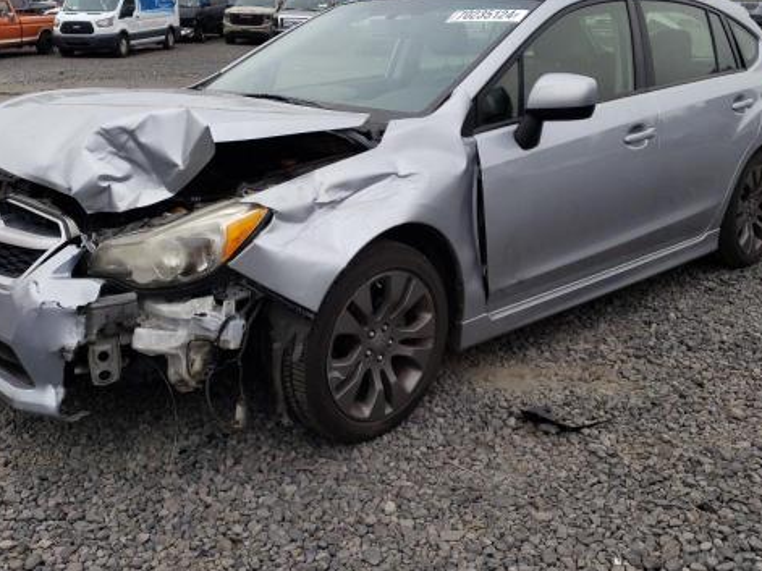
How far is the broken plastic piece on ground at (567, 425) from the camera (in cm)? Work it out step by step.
Edges: (518, 409), (608, 422)
Real size ≈ 33.9 cm
Size in pixels = sqrt((608 - 518)^2 + (422 - 409)^2) = 91 px
Focal length ≈ 910 px
Distance = focal length * real size / size in pixels = 910 * 33.9 / 91 = 339.0 cm
